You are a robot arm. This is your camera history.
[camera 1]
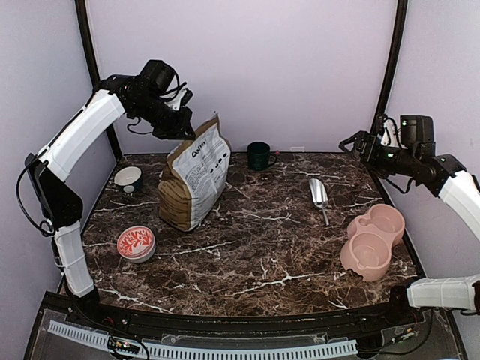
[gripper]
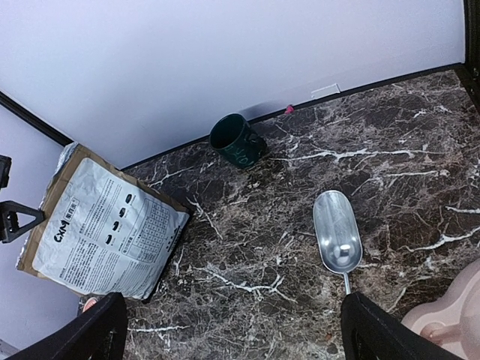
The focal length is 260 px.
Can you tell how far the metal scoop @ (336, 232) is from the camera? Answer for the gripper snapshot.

I'd say 12.6 inches.

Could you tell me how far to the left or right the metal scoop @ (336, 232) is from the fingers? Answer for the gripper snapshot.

It's 5.4 inches right.

